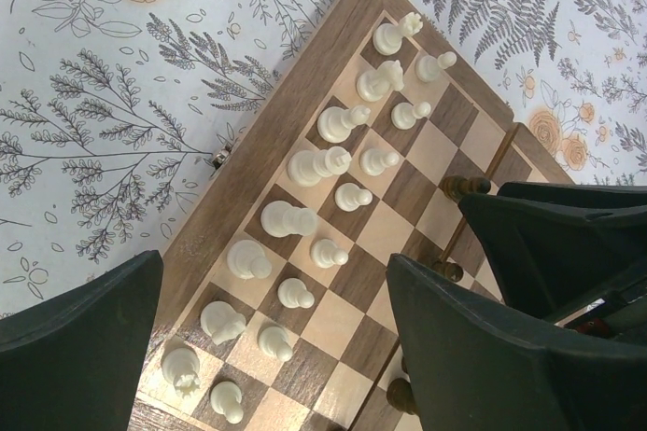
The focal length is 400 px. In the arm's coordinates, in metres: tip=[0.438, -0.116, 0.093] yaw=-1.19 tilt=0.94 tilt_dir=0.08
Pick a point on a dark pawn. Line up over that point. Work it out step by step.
Dark pawn: pixel (457, 186)
Where the gripper would land: (235, 249)
Gap right in the image: about 0.140 m
Gap up in the image: about 0.035 m
Image right, in the arm's axes = (cos(yaw), sin(yaw)) = (cos(-1.19), sin(-1.19)) = (0.372, -0.928)
Image up, in the arm's axes = (-sin(yaw), cos(yaw)) = (0.928, 0.372)
Move = gap right * image right + gap up * image up = 0.140 * (0.372, -0.928) + 0.035 * (0.928, 0.372) = (0.085, -0.117) m
Target = tip + move = (0.438, -0.116) + (0.085, -0.117) = (0.523, -0.233) m
Length of the move = sqrt(0.085^2 + (-0.117)^2) = 0.145 m
Lined up before the move (within 0.02 m)? 0.145 >= 0.02, so no
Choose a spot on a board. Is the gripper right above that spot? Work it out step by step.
Board: pixel (316, 393)
Where the gripper would land: (235, 249)
Gap right in the image: about 0.050 m
Gap up in the image: about -0.083 m
Image right, in the arm's axes = (cos(yaw), sin(yaw)) = (cos(-1.19), sin(-1.19)) = (0.372, -0.928)
Image up, in the arm's axes = (-sin(yaw), cos(yaw)) = (0.928, 0.372)
Move = gap right * image right + gap up * image up = 0.050 * (0.372, -0.928) + (-0.083) * (0.928, 0.372) = (-0.058, -0.077) m
Target = tip + move = (0.438, -0.116) + (-0.058, -0.077) = (0.380, -0.193) m
Length of the move = sqrt((-0.058)^2 + (-0.077)^2) = 0.096 m
Lined up (within 0.02 m)? 0.096 >= 0.02, so no
